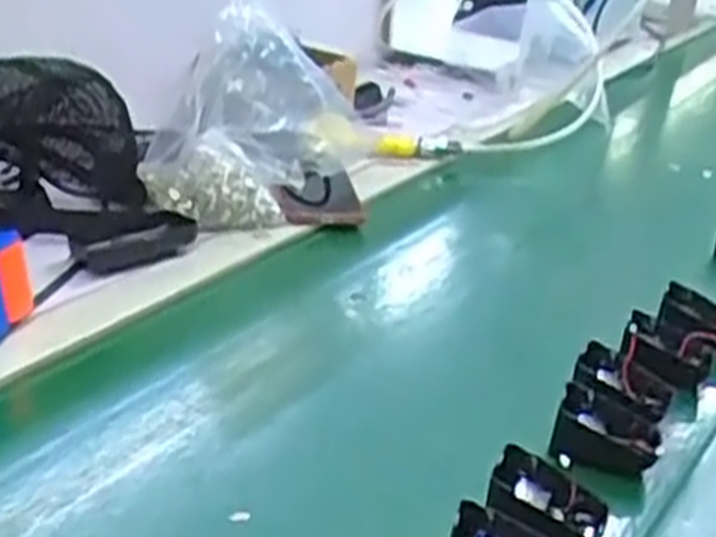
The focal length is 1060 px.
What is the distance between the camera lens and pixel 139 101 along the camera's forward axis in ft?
6.597

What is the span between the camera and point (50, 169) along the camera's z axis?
3.255ft

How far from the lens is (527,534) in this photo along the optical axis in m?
0.585

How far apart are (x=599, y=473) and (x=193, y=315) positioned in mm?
368

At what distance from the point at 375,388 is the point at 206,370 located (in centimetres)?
32.5

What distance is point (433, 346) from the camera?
105.8cm

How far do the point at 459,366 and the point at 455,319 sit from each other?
0.177 ft

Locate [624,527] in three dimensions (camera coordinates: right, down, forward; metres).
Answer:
(0.164, 0.159, 0.666)

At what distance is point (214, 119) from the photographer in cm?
97.0

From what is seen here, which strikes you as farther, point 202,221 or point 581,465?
point 202,221

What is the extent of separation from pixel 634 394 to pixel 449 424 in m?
0.345

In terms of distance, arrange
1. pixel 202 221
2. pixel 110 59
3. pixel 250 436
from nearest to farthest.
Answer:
pixel 250 436, pixel 202 221, pixel 110 59

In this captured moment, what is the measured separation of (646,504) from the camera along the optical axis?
67.3cm

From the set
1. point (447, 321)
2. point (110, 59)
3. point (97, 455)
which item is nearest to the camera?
point (97, 455)

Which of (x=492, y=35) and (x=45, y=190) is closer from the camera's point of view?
(x=45, y=190)

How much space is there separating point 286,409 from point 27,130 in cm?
41.8

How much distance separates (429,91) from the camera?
1.489m

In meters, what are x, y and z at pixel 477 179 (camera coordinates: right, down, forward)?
(0.135, -0.101, 1.214)

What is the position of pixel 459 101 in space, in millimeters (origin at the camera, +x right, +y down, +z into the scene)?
(137, -226, 1447)

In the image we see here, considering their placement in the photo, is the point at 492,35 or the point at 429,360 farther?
the point at 492,35

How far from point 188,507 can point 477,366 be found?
18.89 inches

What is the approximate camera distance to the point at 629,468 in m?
0.683

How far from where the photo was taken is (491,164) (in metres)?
1.216
